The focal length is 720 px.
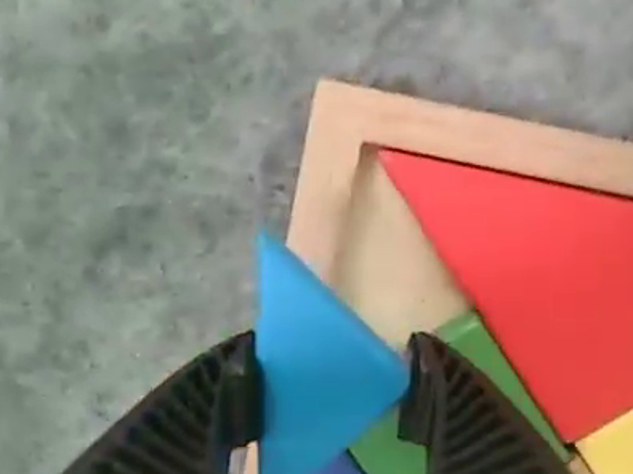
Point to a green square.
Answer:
(407, 452)

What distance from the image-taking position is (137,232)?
14.7 centimetres

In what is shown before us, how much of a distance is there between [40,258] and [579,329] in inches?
4.19

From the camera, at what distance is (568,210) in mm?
130

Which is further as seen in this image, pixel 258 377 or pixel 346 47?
pixel 346 47

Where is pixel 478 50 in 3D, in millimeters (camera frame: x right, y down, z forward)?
(31, -36, 137)

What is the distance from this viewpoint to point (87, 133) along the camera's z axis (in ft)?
0.474

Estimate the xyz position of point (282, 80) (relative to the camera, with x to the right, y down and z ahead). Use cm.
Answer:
(-0.6, -3.0, 14.0)

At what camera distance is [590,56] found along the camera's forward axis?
5.35 inches

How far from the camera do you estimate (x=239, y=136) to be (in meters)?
0.142

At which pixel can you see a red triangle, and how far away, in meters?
(585, 281), 0.132 meters

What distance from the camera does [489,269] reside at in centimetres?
13.3

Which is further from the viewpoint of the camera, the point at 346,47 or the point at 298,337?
the point at 346,47

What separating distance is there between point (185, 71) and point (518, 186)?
6.7 cm

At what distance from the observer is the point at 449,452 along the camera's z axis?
0.322ft

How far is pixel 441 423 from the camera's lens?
10.3cm

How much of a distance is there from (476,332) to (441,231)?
0.020 m

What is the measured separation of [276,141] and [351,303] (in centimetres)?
3.5
